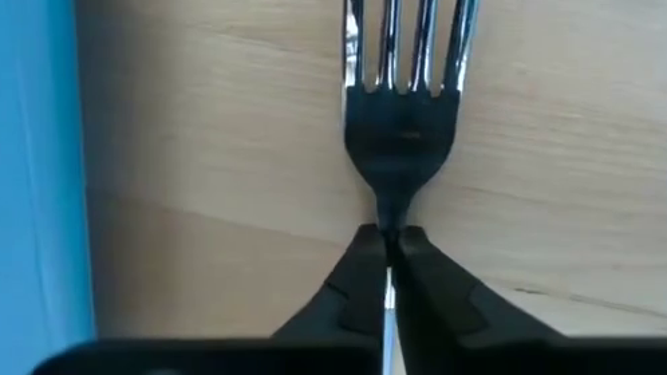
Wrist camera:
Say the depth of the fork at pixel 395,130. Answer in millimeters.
100 millimeters or so.
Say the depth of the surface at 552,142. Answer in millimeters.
101 millimeters or so.
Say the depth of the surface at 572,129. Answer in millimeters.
99 millimeters or so.
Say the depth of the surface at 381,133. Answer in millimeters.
101 millimeters or so.
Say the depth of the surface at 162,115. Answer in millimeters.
111 millimeters or so.
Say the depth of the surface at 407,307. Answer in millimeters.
84 millimeters or so.
